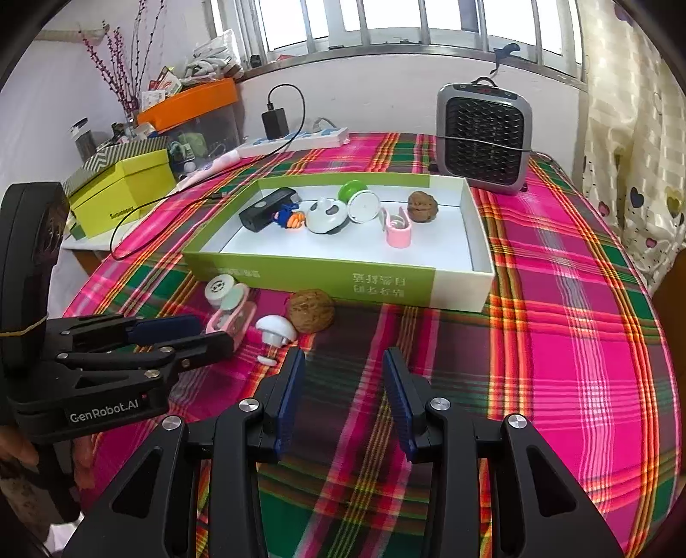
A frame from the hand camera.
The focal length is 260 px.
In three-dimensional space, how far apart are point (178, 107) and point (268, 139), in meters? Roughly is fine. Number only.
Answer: 0.25
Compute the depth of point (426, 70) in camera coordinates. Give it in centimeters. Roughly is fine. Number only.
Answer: 42
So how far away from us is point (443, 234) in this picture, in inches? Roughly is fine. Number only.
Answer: 9
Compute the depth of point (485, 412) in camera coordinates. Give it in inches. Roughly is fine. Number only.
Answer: 5
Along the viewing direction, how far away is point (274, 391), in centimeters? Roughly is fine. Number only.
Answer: 9
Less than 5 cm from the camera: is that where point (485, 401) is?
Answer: No.
